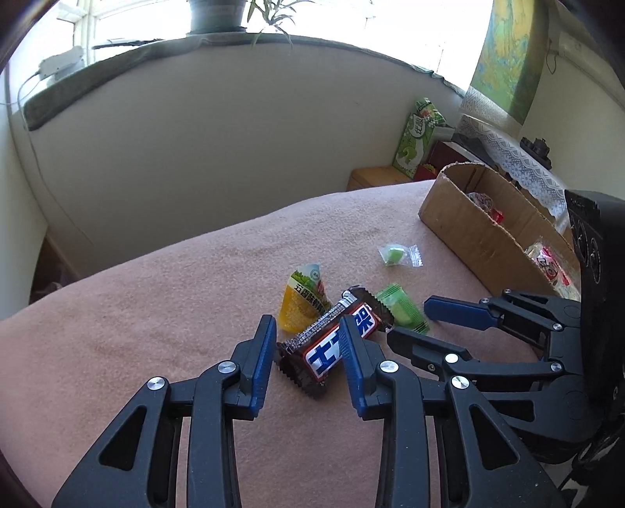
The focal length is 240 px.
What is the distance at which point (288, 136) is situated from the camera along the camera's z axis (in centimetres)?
58.2

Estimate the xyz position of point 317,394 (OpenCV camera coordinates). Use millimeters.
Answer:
(6, 79, 126)

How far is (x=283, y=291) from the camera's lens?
6.66 inches

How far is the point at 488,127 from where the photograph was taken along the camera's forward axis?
0.80 metres

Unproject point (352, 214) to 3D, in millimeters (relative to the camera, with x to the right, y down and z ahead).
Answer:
(43, -44, 230)

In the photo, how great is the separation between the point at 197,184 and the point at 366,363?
59.0 cm

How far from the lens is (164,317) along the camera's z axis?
0.14 m

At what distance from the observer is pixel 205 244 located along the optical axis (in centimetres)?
18.6

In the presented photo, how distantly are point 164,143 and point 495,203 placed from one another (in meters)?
0.63

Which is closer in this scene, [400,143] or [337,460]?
[337,460]

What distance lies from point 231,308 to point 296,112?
56.1cm

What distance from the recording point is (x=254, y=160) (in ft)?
1.90

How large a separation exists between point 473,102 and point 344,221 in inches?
46.75

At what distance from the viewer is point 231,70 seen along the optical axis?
37.2cm

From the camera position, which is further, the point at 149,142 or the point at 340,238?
the point at 149,142

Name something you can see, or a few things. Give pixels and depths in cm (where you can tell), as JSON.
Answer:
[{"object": "pink cloth-covered bench", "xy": [175, 312], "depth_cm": 14.4}, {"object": "blue-and-white label", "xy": [335, 340]}, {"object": "yellow-and-green triangular snack packet", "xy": [302, 301], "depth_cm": 14.3}]

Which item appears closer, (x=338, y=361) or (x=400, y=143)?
(x=338, y=361)

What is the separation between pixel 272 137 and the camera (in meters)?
0.56
